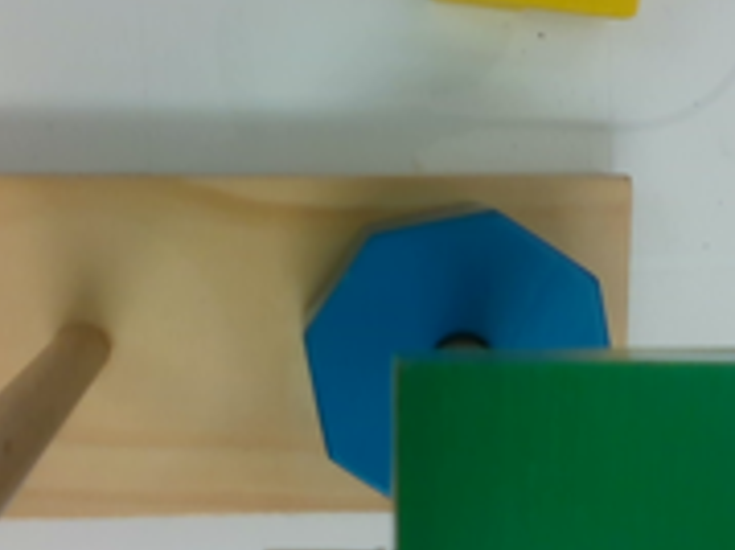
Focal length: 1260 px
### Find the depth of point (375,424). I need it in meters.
Looks like 0.292 meters.

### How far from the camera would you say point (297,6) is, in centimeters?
I'd say 32.6 centimeters.

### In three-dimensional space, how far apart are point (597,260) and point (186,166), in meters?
I get 0.109 meters.

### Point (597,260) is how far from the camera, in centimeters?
Point (597,260) sits about 32.2 centimeters away.

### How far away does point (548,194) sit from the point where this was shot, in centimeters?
Close to 31.9 centimeters.

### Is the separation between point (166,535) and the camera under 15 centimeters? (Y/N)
N

